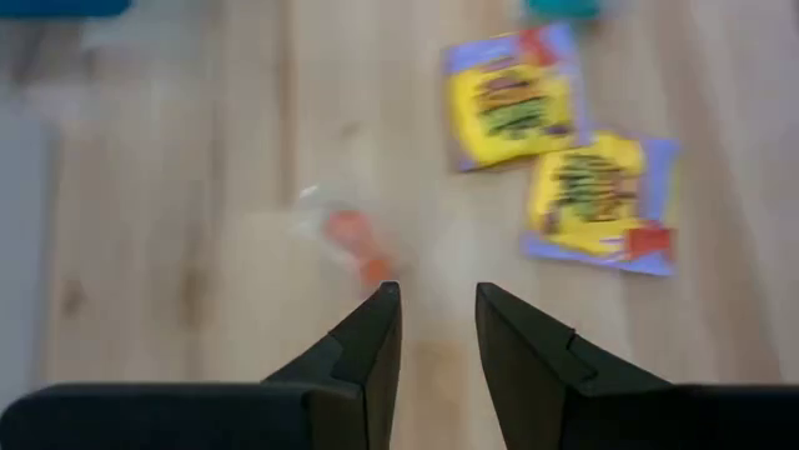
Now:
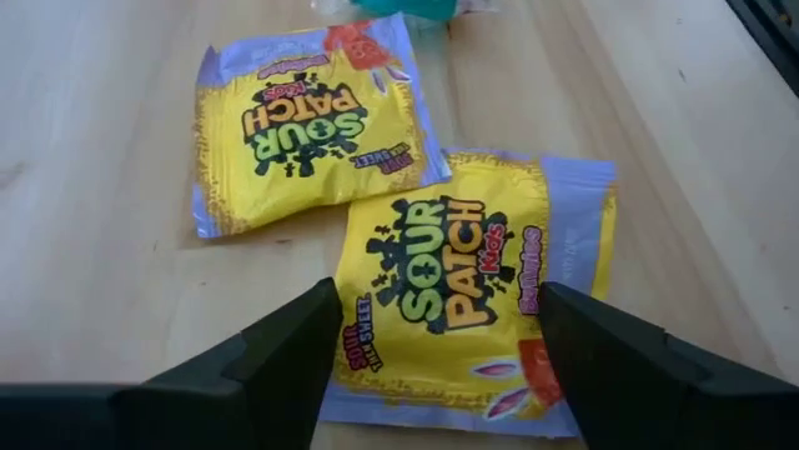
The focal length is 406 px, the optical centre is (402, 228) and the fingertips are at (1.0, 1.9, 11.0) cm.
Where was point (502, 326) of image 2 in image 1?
[621, 221]
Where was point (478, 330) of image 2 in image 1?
[608, 222]
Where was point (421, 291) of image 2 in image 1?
[580, 202]
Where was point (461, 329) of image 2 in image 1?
[600, 221]
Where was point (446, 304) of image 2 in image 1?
[594, 209]
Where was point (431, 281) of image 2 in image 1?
[585, 198]
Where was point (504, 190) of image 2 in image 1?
[625, 153]
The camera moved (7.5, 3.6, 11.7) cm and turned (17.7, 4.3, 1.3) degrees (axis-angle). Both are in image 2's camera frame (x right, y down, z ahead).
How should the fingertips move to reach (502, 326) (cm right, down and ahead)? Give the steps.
In image 1: (621, 221)
Lens distortion: small
With the camera's turn undone = (621, 221) rotated by (-17.7, -4.3, -1.3) degrees = (592, 343)
Shift in x = 592 - 502 = 90 px
Pixels from centre = 592 - 402 = 190 px
Depth = (focal length · move right - pixels from centre · move ahead) / shift = (406 · 7.5 - 190 · 11.7) / 90 = (3045 - 2223) / 90 = 822 / 90 = 9.1 cm
Right of the camera = (x - centre x) · depth / focal length = (502 - 402) · 9.1 / 406 = 2.2 cm
Down from the camera = (y - centre y) · depth / focal length = (326 - 228) · 9.1 / 406 = 2.2 cm
Offset = (right, down, depth) - fingertips = (2.2, 2.2, 9.1) - (1.0, 1.9, 11.0) = (1.2, 0.3, -1.9) cm
Between the fingers? yes
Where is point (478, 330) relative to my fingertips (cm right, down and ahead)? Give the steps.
In image 1: (608, 222)
Lens distortion: small
With the camera's turn undone = (608, 222) rotated by (-17.7, -4.3, -1.3) degrees = (580, 344)
Shift in x = 580 - 478 = 102 px
Pixels from centre = 580 - 402 = 178 px
Depth = (focal length · move right - pixels from centre · move ahead) / shift = (406 · 7.5 - 178 · 11.7) / 102 = (3045 - 2082.6) / 102 = 962.4 / 102 = 9.4 cm
Right of the camera = (x - centre x) · depth / focal length = (478 - 402) · 9.4 / 406 = 1.8 cm
Down from the camera = (y - centre y) · depth / focal length = (330 - 228) · 9.4 / 406 = 2.4 cm
Offset = (right, down, depth) - fingertips = (1.8, 2.4, 9.4) - (1.0, 1.9, 11.0) = (0.8, 0.5, -1.6) cm
Between the fingers? yes
